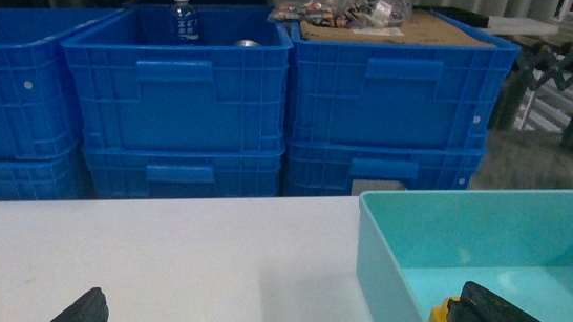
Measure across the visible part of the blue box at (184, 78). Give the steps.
Actual size ≈ 29.2 cm
Opposite edges: (74, 77), (285, 80)
Apparent size = √((285 − 74)² + (80 − 77)²) = 211 px
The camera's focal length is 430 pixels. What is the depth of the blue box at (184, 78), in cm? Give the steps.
Depth = focal length × actual size ÷ apparent size = 430 × 29.2 ÷ 211 = 59.5 cm
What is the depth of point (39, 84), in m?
0.555
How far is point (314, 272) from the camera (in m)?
0.486
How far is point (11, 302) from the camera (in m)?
0.445
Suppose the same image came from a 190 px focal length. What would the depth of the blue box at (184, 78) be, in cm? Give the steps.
Depth = focal length × actual size ÷ apparent size = 190 × 29.2 ÷ 211 = 26.3 cm
